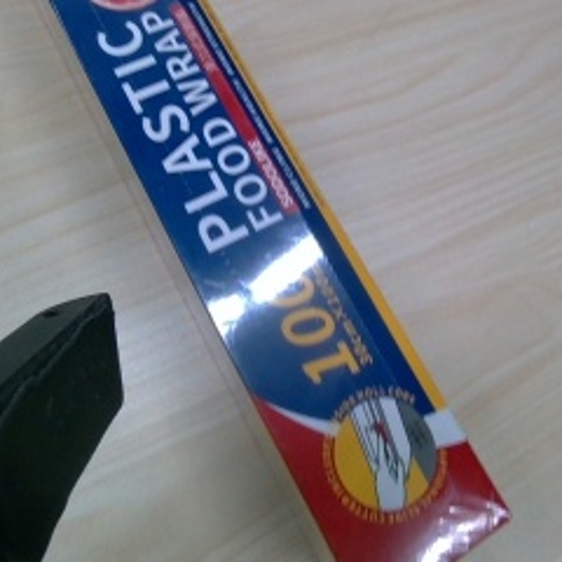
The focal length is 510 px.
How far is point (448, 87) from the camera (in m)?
0.255
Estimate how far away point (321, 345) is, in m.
0.146
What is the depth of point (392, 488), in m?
0.140
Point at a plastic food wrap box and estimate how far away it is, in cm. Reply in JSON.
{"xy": [403, 504], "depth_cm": 13.9}
